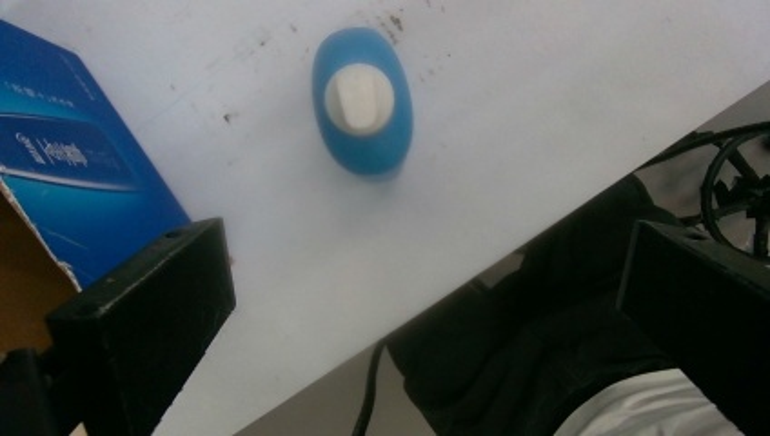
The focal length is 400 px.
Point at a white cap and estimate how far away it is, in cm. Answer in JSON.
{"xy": [360, 95], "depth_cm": 17.9}
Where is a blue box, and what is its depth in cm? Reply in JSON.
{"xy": [84, 186], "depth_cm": 26.8}
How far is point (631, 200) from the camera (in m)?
0.508
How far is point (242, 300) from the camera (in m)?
0.384
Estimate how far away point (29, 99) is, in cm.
27.0
